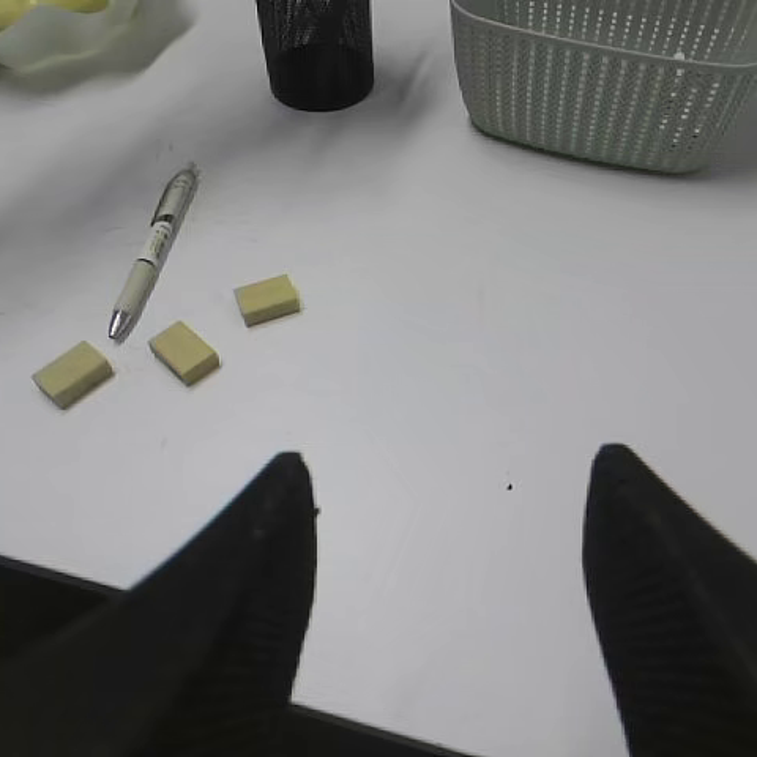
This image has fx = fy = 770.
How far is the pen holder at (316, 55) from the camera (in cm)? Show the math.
Actual size ≈ 7.2 cm
Opposite edges: (265, 55), (372, 55)
Apparent size = 372 − 265 = 107 px
Depth = focal length × actual size / apparent size = 770 × 7.2 / 107 = 51.8 cm
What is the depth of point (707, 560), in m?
0.09
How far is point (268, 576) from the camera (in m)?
0.09
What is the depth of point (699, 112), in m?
0.46
